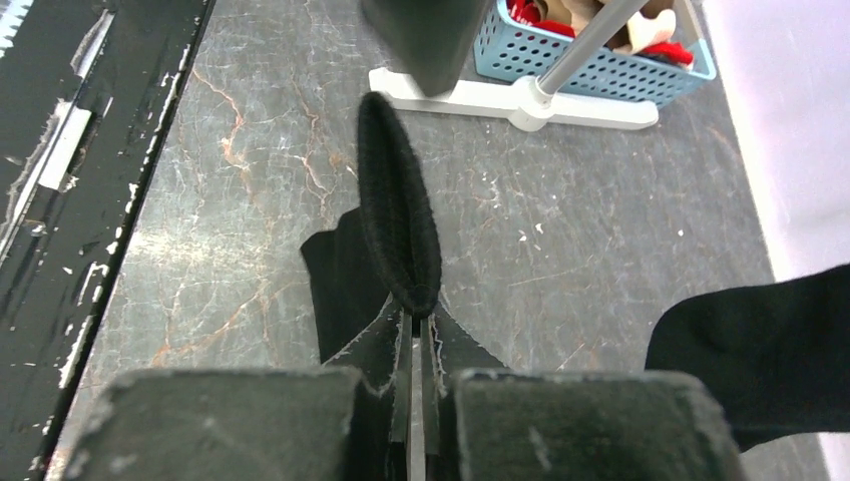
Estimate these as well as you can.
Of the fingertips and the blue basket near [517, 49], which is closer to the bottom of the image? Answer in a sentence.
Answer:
The fingertips are closer to the bottom edge than the blue basket near [517, 49].
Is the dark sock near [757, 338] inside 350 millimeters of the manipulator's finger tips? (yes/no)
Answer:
Yes
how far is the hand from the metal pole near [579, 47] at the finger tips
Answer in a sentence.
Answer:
I'd put it at 353 millimeters.
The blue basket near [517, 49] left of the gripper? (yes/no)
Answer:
No
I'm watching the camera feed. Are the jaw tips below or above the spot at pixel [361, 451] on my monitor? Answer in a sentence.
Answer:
In the picture, the jaw tips are above the spot at pixel [361, 451].
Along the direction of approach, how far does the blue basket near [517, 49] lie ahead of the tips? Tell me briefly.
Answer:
362 millimeters.
